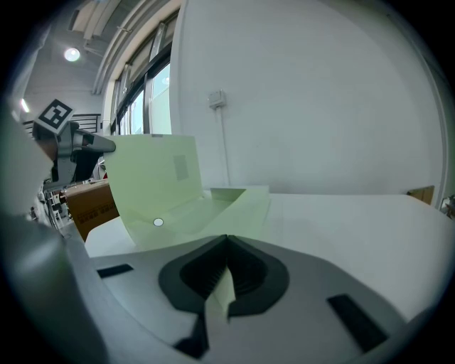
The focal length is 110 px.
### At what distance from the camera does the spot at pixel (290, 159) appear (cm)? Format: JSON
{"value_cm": 42.9}

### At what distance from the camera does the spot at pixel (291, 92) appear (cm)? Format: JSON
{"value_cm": 34.9}

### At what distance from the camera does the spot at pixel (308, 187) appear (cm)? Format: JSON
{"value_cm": 41.7}

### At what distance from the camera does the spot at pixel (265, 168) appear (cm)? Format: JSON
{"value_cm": 48.5}

